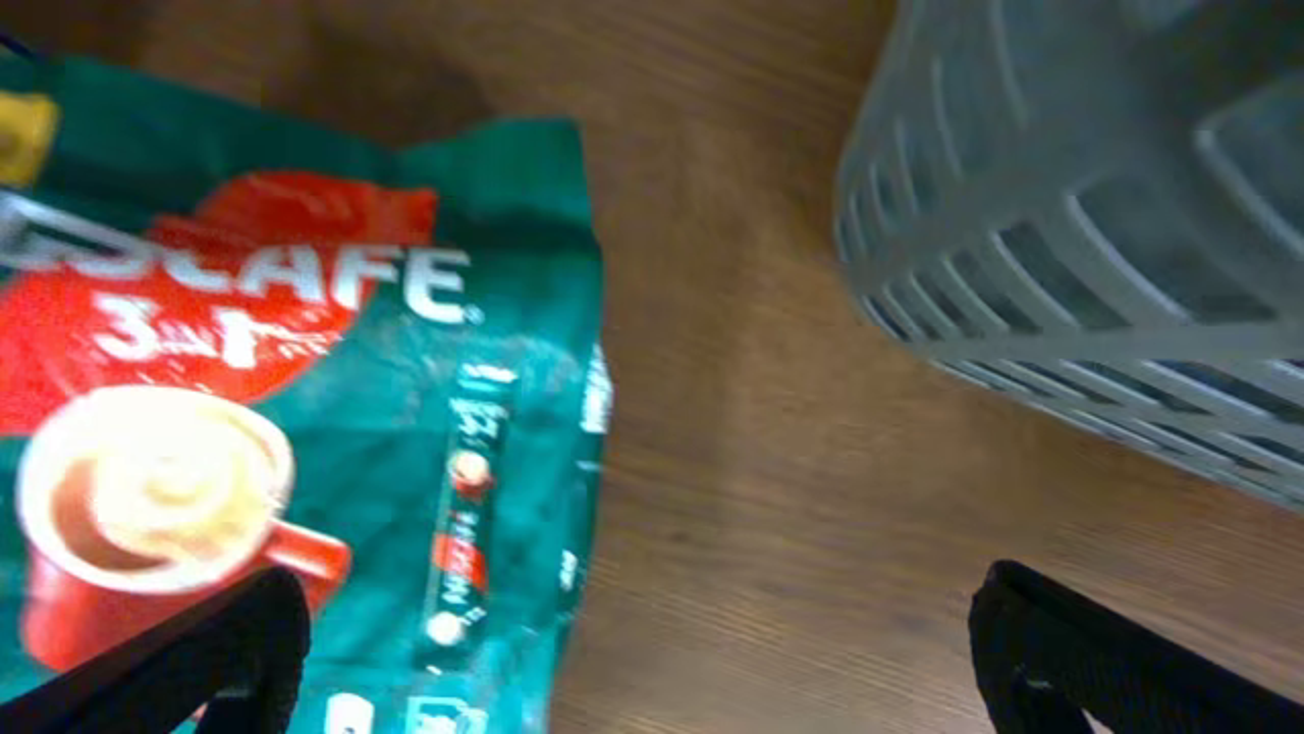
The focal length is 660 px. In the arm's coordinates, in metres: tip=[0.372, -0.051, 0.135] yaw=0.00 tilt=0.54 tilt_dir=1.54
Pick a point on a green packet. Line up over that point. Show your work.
Green packet: pixel (306, 386)
Going straight down, the gripper lands at: (644, 496)
Gap right in the image ~ -0.088 m
Gap up in the image ~ 0.035 m
Image right, in the arm's axes = (cos(yaw), sin(yaw)) = (cos(0.00), sin(0.00)) = (1.000, 0.000)
Image up, in the arm's axes = (-sin(yaw), cos(yaw)) = (0.000, 1.000)
Move = gap right * image right + gap up * image up = -0.088 * (1.000, 0.000) + 0.035 * (0.000, 1.000) = (-0.088, 0.035) m
New position = tip + move = (0.372, -0.051) + (-0.088, 0.035) = (0.284, -0.016) m
Length of the move = sqrt((-0.088)**2 + 0.035**2) = 0.095 m
Lined up to begin with (within 0.02 m)? 0.095 >= 0.02, so no
